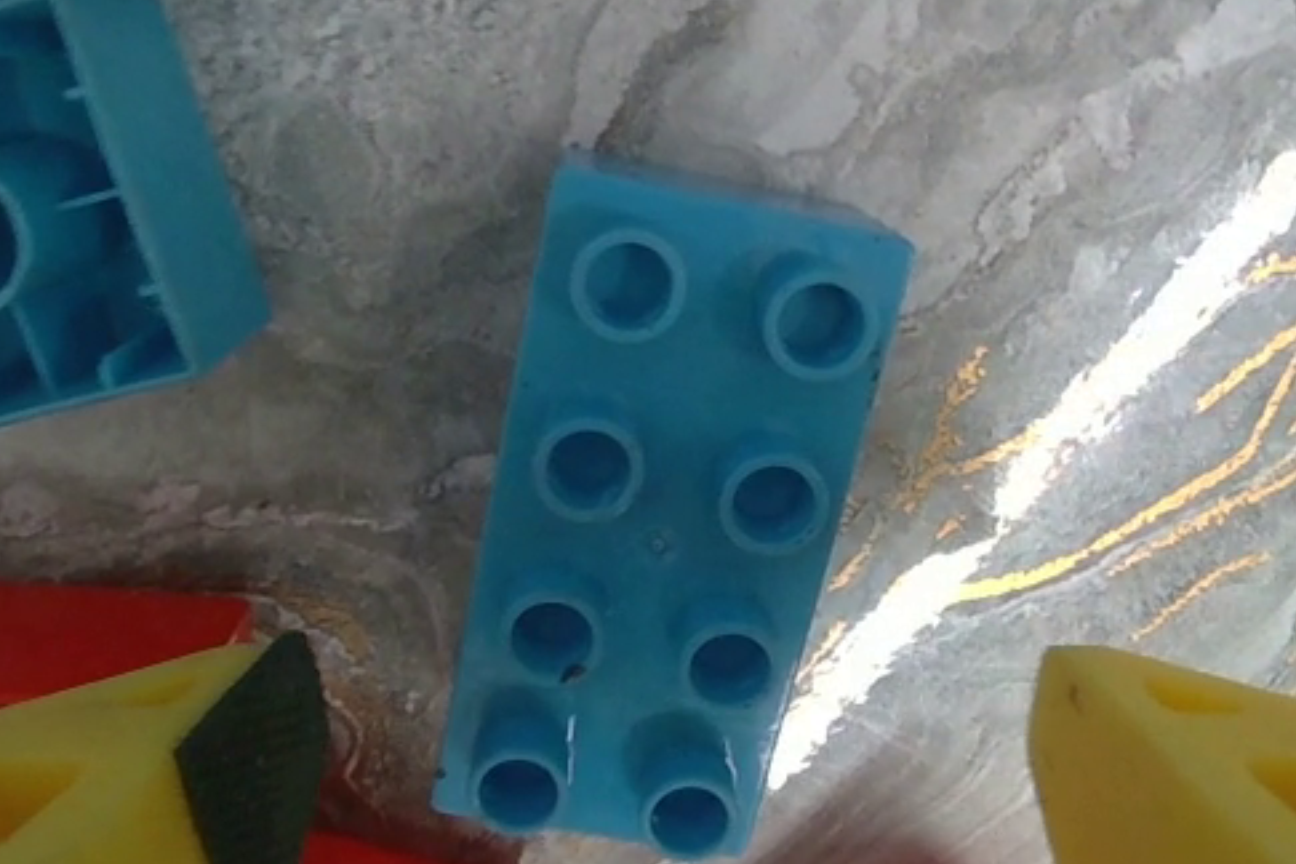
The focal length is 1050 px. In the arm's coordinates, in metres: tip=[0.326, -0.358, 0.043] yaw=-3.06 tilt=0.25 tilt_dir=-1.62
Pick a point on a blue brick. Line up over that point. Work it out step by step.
Blue brick: pixel (681, 510)
Where the gripper would land: (666, 684)
Offset right in the image ≈ 0.001 m
Offset up in the image ≈ 0.018 m
Image right, in the arm's axes = (cos(yaw), sin(yaw)) = (cos(-3.06), sin(-3.06)) = (-0.997, -0.082)
Image up, in the arm's axes = (-sin(yaw), cos(yaw)) = (0.082, -0.997)
Move = offset right × image right + offset up × image up = 0.001 × (-0.997, -0.082) + 0.018 × (0.082, -0.997) = (0.000, -0.018) m
Target = tip + move = (0.326, -0.358) + (0.000, -0.018) = (0.326, -0.376) m
Distance to move = √(0.000² + (-0.018)²) = 0.018 m
Lined up before the move (within 0.02 m)? 0.018 < 0.02, so yes
